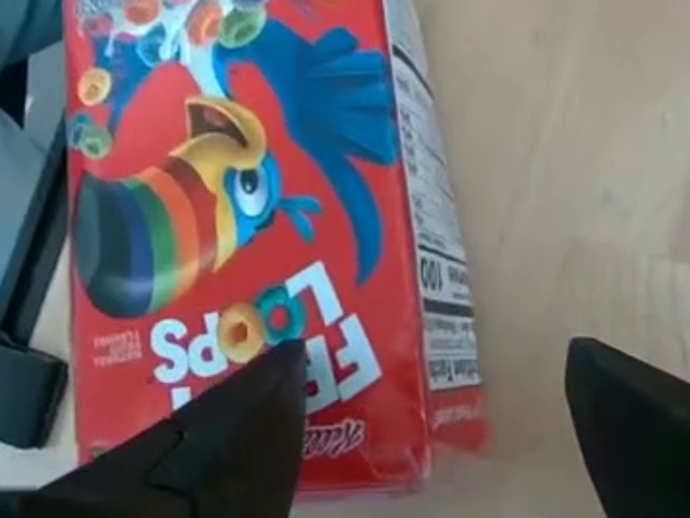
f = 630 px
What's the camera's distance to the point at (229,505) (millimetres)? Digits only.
68
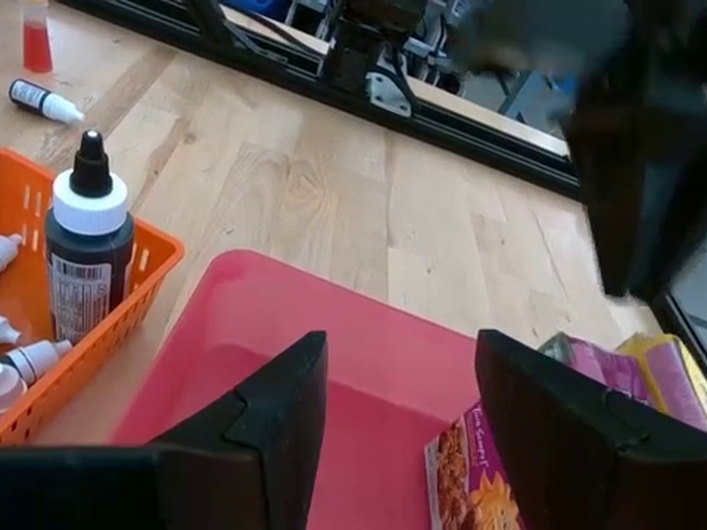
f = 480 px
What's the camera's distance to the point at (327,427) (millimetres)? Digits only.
266
